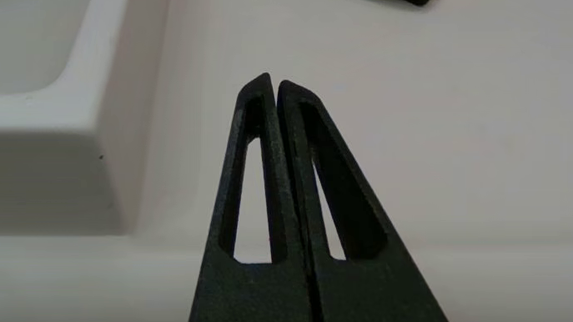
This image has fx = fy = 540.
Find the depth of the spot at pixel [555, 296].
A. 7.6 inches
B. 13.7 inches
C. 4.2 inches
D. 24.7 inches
A
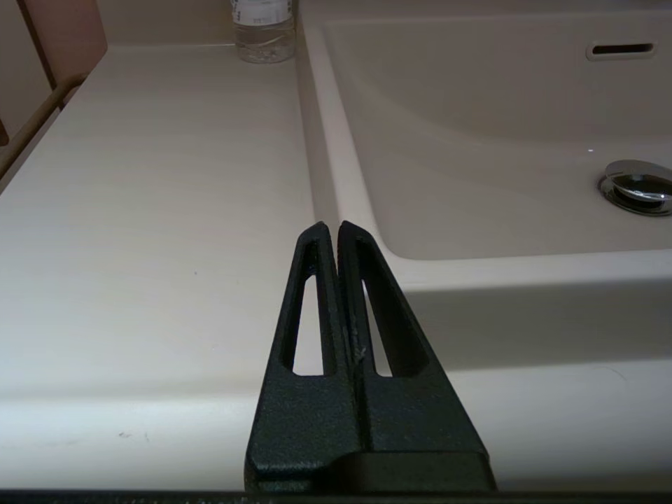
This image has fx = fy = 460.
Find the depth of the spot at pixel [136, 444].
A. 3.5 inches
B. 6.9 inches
B
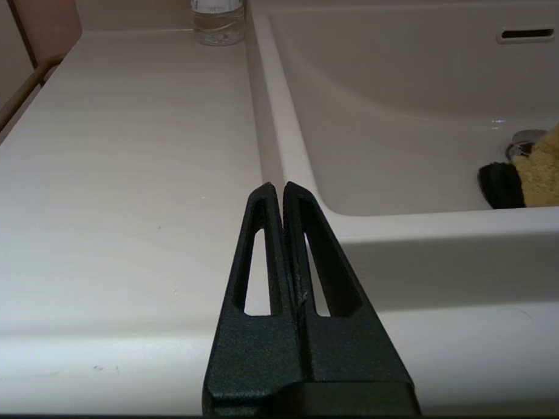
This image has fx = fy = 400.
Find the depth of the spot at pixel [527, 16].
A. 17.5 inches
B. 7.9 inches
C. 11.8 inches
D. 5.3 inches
A
